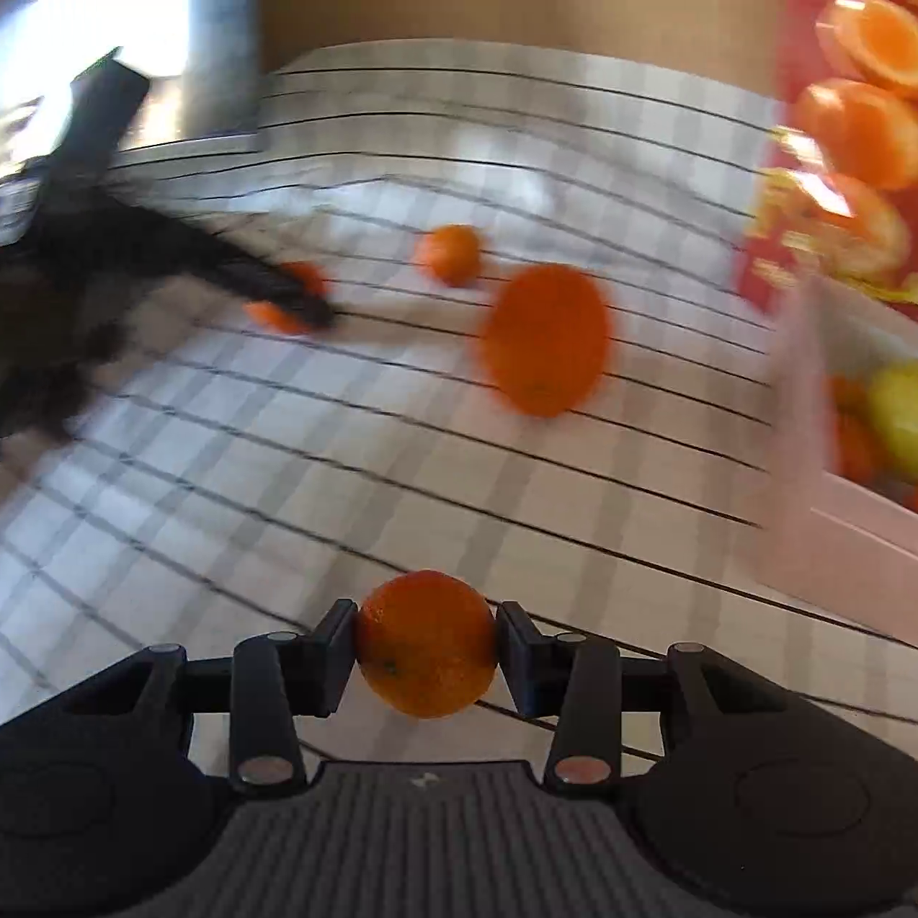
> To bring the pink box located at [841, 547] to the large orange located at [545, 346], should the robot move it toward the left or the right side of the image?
left
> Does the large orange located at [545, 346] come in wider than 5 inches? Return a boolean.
False
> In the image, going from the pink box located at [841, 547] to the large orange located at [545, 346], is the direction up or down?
up
